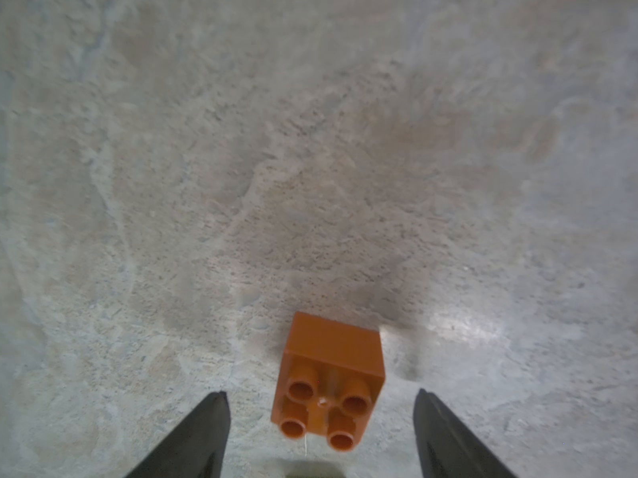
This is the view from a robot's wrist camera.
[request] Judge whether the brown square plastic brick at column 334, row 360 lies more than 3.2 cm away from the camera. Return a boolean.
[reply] true
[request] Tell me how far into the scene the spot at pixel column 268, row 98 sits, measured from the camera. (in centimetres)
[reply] 7.0 cm
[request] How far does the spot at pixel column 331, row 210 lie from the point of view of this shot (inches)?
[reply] 3.1 in
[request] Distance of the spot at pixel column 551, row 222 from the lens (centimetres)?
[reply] 7.2 cm
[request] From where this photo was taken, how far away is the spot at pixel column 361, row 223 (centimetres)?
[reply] 7.8 cm
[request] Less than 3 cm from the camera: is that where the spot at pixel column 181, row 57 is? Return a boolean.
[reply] false
